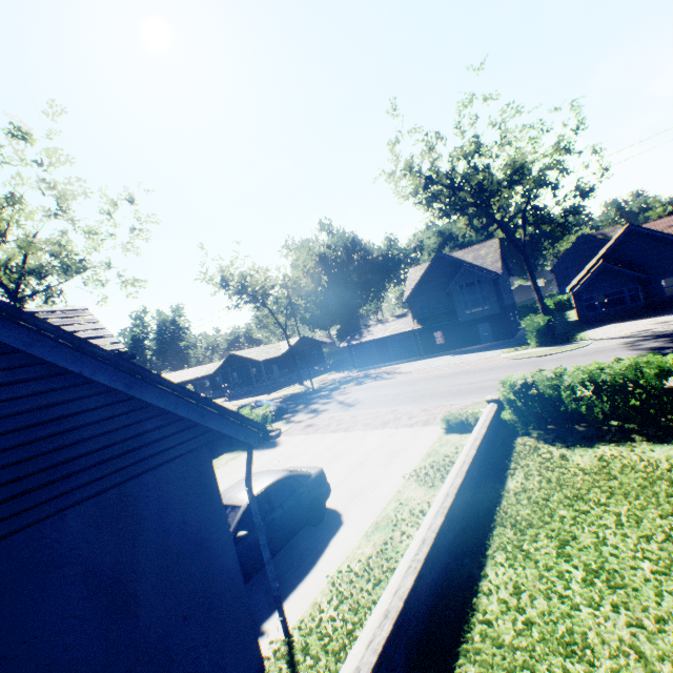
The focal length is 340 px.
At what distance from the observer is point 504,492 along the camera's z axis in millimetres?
7980

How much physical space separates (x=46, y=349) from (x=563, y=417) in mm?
12360

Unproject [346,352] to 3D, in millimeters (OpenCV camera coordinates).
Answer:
(2073, 3382, 69812)

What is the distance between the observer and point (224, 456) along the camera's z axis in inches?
711

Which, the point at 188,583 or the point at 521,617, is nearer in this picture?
the point at 188,583

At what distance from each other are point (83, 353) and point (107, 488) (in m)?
1.62

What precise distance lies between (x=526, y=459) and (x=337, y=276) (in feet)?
209

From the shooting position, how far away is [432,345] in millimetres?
40000

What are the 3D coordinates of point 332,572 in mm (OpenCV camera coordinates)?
(-74, 4766, 6793)

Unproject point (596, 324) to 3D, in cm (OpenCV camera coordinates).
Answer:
(2319, -108, 2998)

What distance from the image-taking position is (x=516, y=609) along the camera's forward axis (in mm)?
4926

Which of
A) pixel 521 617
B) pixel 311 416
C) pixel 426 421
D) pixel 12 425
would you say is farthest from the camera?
pixel 311 416

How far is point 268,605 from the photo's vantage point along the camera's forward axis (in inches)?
250

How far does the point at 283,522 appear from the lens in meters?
7.81

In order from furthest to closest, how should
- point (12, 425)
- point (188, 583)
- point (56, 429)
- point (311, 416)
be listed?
point (311, 416) → point (188, 583) → point (56, 429) → point (12, 425)

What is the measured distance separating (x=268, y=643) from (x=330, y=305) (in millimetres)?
66218

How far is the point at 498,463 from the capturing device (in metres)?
9.44

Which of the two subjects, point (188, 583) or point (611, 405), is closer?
point (188, 583)

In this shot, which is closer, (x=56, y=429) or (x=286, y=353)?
(x=56, y=429)

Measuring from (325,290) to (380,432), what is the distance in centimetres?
6078

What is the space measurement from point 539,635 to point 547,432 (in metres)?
7.45

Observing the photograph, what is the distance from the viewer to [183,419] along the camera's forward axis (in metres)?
4.87

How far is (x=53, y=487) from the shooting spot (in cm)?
357
